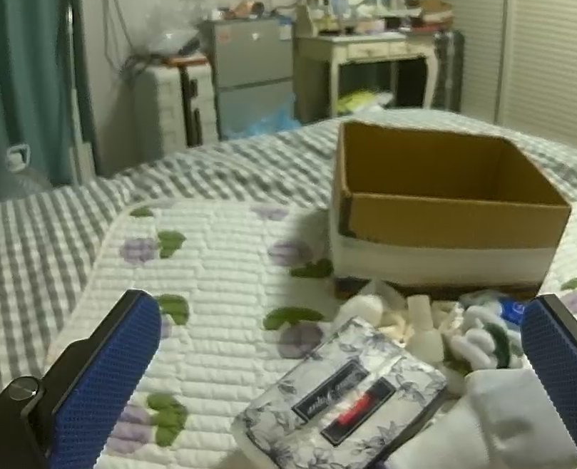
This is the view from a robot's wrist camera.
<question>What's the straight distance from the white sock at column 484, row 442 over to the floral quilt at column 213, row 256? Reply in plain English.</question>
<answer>roughly 0.31 m</answer>
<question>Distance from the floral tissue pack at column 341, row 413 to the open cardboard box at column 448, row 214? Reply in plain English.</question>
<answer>0.19 m</answer>
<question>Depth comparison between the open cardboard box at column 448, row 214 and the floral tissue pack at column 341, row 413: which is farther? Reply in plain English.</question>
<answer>Probably the open cardboard box.</answer>
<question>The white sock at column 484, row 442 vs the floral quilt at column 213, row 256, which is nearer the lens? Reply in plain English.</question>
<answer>The white sock is the nearer one.</answer>
